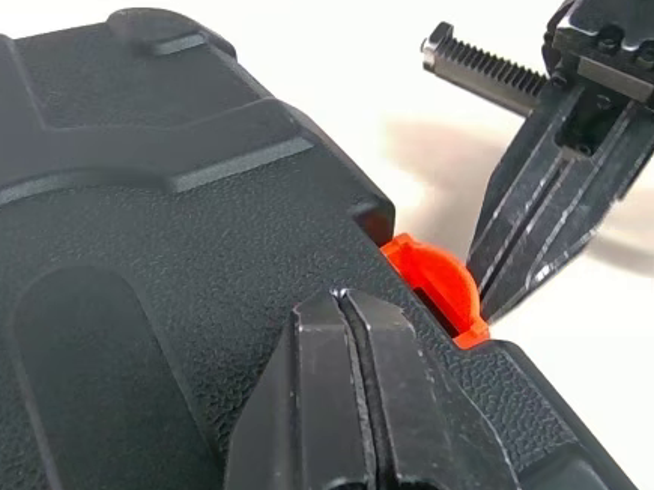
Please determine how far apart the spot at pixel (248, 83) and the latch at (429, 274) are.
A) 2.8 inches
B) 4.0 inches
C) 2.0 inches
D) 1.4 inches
A) 2.8 inches
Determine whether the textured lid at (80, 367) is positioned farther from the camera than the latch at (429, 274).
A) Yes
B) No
B) No
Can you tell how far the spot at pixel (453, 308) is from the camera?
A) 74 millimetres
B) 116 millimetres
B) 116 millimetres
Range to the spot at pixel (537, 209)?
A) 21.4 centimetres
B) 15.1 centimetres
B) 15.1 centimetres
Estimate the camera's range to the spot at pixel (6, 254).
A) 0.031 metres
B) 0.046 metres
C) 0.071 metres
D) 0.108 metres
D) 0.108 metres
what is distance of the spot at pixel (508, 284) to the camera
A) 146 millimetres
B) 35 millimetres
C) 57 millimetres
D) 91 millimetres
A) 146 millimetres
